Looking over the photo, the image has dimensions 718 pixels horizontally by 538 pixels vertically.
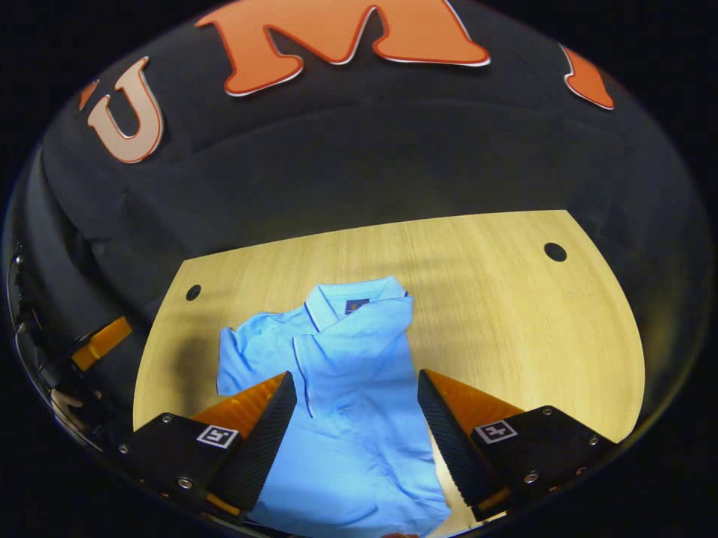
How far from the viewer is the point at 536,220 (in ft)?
1.410

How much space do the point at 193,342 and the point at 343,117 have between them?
55.0 cm

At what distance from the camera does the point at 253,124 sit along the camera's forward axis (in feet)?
0.868

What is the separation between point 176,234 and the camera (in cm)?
47.0

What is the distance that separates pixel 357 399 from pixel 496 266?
1.118ft

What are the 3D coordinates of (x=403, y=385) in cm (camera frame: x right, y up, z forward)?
(6.1, -17.6, 28.3)

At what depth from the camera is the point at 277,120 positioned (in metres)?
0.265

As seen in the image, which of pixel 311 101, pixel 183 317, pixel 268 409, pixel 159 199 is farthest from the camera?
pixel 183 317

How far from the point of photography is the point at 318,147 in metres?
0.319

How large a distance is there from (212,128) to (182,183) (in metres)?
0.169

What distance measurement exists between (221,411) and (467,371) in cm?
30.0

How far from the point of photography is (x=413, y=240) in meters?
0.475

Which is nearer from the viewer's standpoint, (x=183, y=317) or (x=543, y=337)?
(x=543, y=337)

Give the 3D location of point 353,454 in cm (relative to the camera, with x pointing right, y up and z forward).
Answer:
(-0.4, -26.9, 21.8)

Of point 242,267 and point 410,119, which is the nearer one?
point 410,119

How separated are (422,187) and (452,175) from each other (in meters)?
0.062

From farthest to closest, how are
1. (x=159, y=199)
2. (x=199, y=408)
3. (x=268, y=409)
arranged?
(x=159, y=199), (x=199, y=408), (x=268, y=409)

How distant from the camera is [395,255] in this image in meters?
0.456

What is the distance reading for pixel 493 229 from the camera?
1.464 ft

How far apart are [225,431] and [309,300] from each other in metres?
0.355

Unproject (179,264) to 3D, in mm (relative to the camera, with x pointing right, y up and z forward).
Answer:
(-540, 18, 574)

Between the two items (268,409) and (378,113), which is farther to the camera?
(378,113)

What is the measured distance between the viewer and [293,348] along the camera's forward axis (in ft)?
1.156
